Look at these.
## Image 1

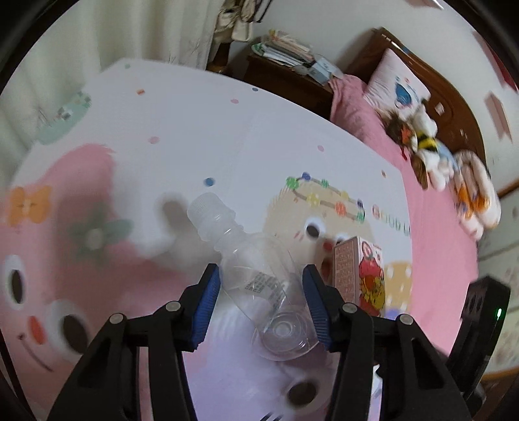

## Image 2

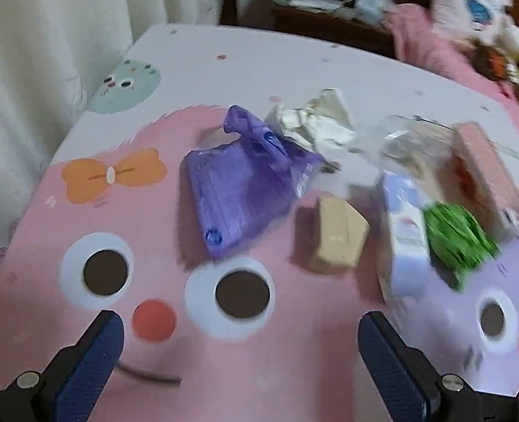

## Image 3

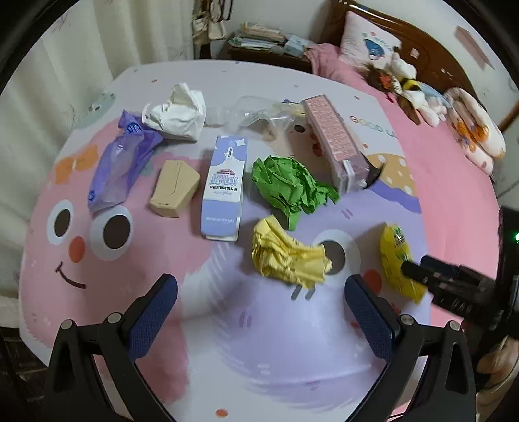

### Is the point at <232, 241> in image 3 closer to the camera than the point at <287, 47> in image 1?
yes

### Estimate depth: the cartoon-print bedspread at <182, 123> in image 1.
210 mm

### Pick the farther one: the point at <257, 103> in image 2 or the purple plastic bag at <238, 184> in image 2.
the point at <257, 103> in image 2

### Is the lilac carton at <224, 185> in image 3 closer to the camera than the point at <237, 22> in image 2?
yes

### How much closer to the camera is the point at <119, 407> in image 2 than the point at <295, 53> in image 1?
491 mm

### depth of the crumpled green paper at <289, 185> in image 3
191 mm

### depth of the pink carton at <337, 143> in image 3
205 mm

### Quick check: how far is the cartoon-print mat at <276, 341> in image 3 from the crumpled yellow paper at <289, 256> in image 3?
89 mm

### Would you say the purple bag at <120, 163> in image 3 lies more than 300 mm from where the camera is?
no

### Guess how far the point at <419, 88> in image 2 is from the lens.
428 mm

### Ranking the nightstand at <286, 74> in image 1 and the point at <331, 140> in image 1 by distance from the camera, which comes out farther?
the nightstand at <286, 74> in image 1

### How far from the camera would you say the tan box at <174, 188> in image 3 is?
191 mm

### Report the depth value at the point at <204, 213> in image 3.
177 mm

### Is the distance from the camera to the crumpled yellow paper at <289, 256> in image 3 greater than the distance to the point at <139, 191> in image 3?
no

